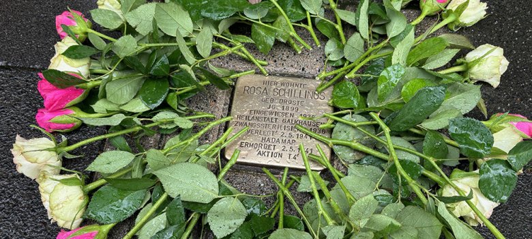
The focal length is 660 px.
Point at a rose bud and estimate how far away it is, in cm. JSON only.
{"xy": [477, 199], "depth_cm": 57.4}
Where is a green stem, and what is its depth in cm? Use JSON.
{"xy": [397, 160], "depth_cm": 57.3}
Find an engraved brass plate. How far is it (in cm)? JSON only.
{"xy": [277, 120], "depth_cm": 66.8}
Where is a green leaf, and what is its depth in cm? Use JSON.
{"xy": [187, 186], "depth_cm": 58.3}
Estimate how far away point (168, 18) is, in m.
0.650
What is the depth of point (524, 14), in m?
0.745
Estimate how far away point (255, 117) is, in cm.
67.1
